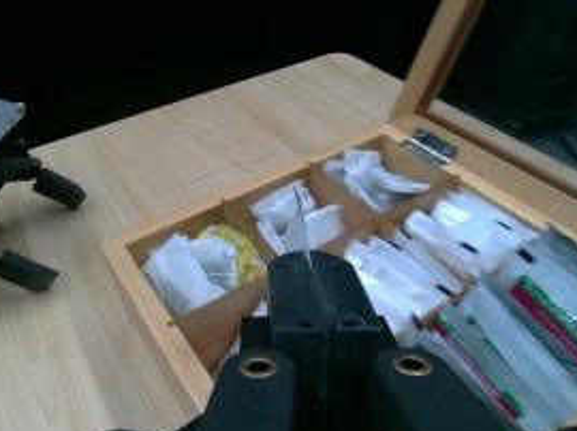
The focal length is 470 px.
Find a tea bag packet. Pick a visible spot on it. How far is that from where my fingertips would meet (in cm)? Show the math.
Where the fingertips would meet: pixel (303, 282), depth ~ 11.2 cm
Tea bag packet: pixel (498, 325), depth ~ 21.0 cm
Forward = object depth - fingertip depth = 21.0 - 11.2 = 9.8 cm
Right of the fingertips ~ 9.7 cm
Down from the fingertips ~ 2.5 cm
Distance = sqrt(forward**2 + right**2 + down**2) = sqrt(9.8**2 + 9.7**2 + 2.5**2) = 14.0 cm
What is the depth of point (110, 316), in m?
0.33
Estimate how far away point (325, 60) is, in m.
0.61
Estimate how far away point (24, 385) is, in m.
0.29
